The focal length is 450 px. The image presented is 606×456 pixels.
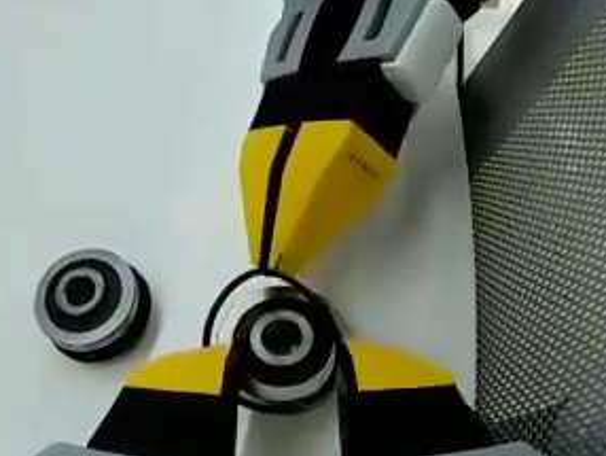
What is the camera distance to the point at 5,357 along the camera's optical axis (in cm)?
14.9

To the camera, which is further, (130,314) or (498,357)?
(498,357)

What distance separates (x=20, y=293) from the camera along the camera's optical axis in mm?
167

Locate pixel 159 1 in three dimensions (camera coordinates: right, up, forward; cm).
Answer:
(-12.4, 18.7, 33.0)

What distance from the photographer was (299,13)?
0.537 ft

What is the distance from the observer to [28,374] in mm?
146

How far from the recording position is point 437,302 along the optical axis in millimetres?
167

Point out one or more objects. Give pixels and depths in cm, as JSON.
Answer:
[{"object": "small metal wheel", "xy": [278, 346], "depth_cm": 13.7}]

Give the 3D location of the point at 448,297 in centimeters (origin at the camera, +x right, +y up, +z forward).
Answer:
(5.6, -2.9, 16.7)

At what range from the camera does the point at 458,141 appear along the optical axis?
21.9 centimetres

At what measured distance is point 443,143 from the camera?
0.718 ft

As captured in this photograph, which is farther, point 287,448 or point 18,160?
point 18,160

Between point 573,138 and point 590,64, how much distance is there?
0.038m

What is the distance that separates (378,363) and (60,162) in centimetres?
19.4

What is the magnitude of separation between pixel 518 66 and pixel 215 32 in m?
0.203

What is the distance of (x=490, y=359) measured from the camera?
7.07 inches

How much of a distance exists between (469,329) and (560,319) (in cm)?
4.1

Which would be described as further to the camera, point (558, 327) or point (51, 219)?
point (51, 219)
